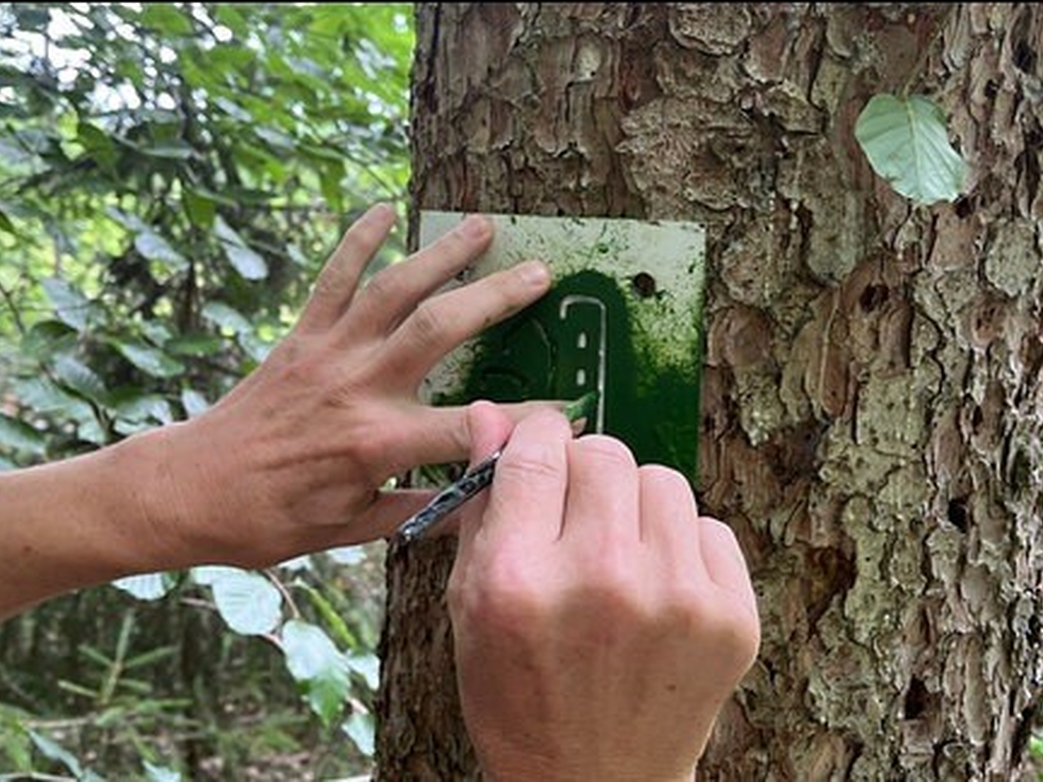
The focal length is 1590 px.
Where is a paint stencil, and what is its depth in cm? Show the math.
Location: (592, 329)
Edge pixels: (421, 244), (698, 372)
Span in pixels = sqrt((698 - 421)**2 + (372 - 244)**2) = 305 px
Real span ~ 11.8 cm
Depth = focal length * real span / span in pixels = 1590 * 11.8 / 305 = 61.5 cm
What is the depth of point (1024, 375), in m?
0.614
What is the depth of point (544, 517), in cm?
50.2
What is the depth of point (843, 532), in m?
0.601
